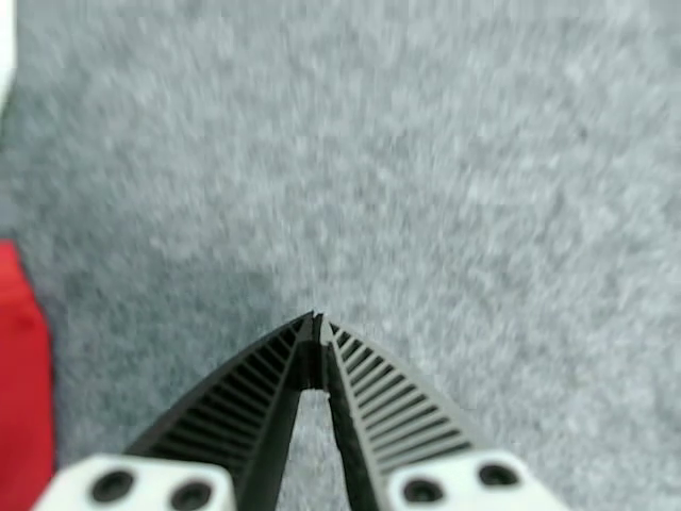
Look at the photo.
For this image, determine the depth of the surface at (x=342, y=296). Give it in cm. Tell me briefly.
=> About 14.9 centimeters.
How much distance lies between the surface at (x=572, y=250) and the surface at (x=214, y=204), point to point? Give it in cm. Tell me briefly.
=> Somewhere around 11.4 centimeters.
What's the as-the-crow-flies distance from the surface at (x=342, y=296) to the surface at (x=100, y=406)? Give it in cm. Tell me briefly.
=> Straight line: 7.9 centimeters.
